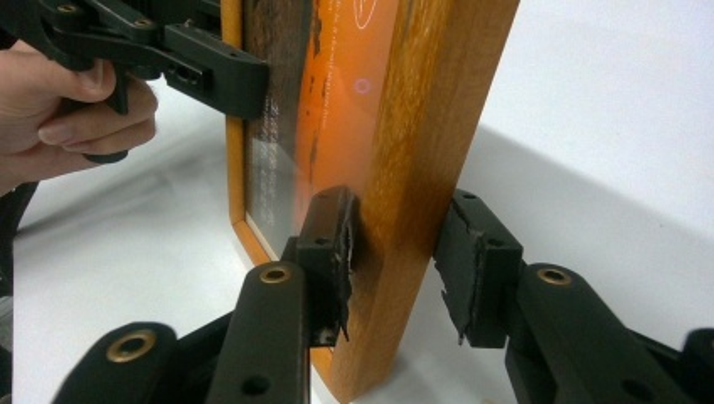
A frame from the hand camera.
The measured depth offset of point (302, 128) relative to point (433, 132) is 4 cm.
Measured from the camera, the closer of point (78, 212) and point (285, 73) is point (285, 73).
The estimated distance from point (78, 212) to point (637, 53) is 40 cm.
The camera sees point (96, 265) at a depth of 23 cm.
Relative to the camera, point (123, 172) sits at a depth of 29 cm.
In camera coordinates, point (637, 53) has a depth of 23 cm.
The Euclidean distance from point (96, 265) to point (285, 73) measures 20 cm.
